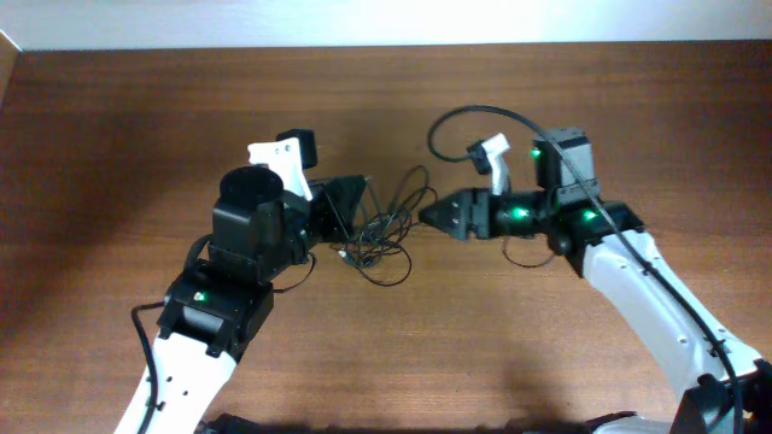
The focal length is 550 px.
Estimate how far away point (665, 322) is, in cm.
47.7
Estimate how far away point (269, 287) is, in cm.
52.1
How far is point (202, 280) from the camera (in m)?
0.503
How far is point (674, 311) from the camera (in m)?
0.480
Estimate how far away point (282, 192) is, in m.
0.506
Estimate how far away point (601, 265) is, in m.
0.554
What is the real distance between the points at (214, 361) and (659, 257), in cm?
42.4
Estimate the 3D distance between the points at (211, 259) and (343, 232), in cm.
14.2
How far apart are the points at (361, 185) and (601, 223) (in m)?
0.282
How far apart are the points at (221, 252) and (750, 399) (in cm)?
47.4
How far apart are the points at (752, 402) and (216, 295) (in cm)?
46.5
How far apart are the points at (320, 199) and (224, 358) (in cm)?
19.6
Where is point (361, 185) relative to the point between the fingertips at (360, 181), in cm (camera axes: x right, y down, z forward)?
0.2, 0.5, -0.6
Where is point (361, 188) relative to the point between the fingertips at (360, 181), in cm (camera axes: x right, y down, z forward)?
0.2, 0.9, -0.8
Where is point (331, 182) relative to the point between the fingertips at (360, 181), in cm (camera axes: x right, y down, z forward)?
-2.7, 0.7, -9.5
